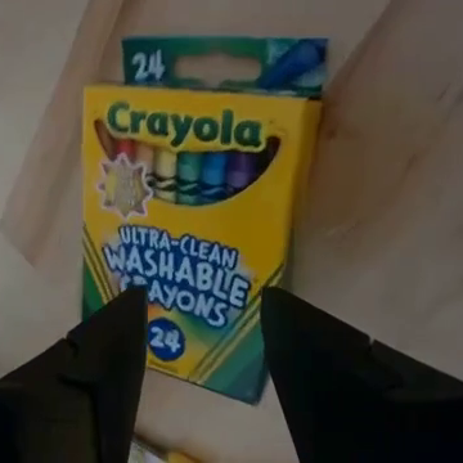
Relative to the camera, the yellow-green crayon box at (x=193, y=217) sits at a depth of 0.129 meters.
The camera sees the wooden table at (x=426, y=193) at a depth of 0.124 meters.
At its longest, the yellow-green crayon box at (x=193, y=217) measures roughly 0.117 meters.
The distance of the wooden table at (x=426, y=193) from the yellow-green crayon box at (x=193, y=217) is about 0.070 meters.
